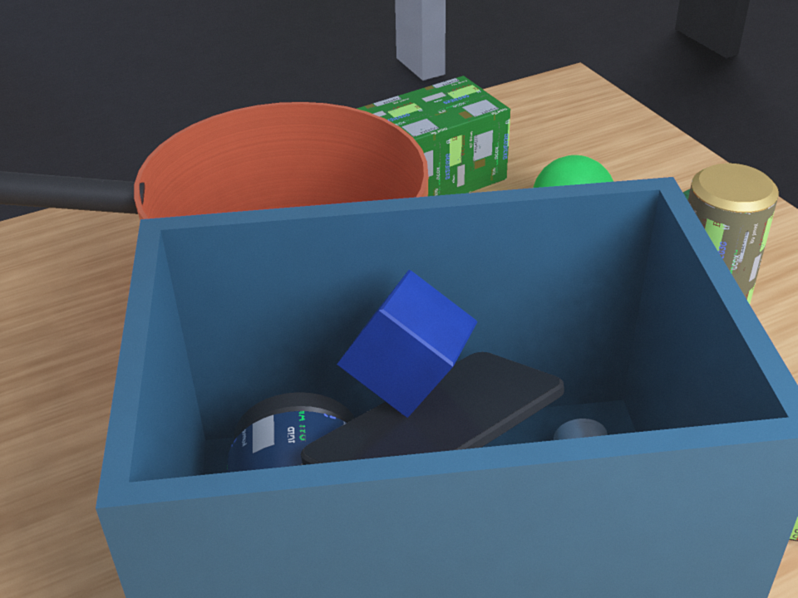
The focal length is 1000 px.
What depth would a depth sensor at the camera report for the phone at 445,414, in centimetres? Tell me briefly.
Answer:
53.7 cm, roughly.
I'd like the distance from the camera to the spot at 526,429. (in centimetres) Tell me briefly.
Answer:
64.6 cm, roughly.
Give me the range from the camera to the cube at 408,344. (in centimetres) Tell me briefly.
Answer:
The camera is 51.4 cm from the cube at 408,344.
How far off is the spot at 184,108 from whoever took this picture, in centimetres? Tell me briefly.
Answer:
I'd estimate 245.2 cm.
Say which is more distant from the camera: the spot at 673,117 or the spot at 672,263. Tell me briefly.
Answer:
My answer is the spot at 673,117.
